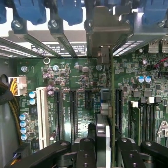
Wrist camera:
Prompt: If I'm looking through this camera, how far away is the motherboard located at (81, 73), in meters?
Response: 0.188 m

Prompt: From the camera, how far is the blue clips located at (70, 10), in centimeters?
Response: 6.8 cm

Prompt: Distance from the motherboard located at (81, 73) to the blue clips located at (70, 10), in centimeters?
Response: 12.2 cm

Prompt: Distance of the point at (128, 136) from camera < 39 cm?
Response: yep

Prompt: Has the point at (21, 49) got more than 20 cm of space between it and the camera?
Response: nope

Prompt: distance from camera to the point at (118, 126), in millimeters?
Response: 184 mm

